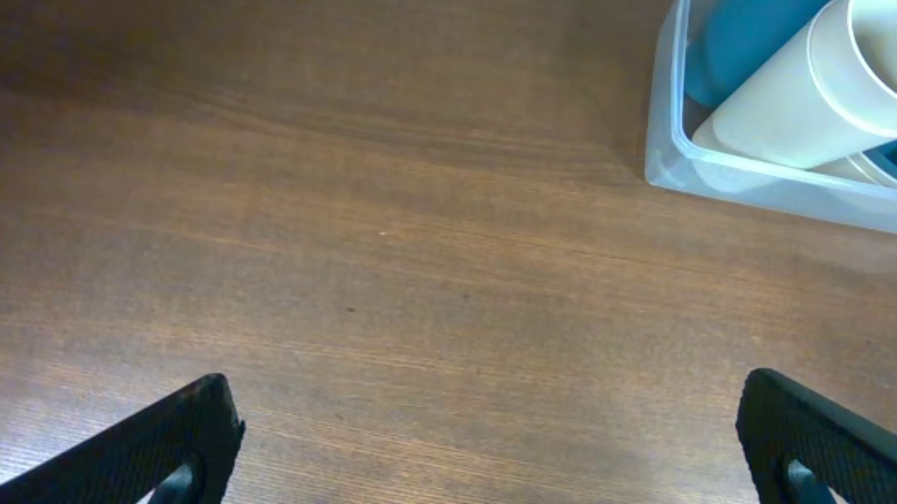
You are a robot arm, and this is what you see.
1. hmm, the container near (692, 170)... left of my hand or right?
Right, judging by the image.
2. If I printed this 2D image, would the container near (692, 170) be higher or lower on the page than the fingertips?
The container near (692, 170) is higher in the 2D image.
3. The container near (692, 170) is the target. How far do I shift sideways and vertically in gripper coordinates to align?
The gripper should go 148 millimeters to the right and 71 millimeters down.
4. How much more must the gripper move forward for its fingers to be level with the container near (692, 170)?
About 296 millimeters along the axis.
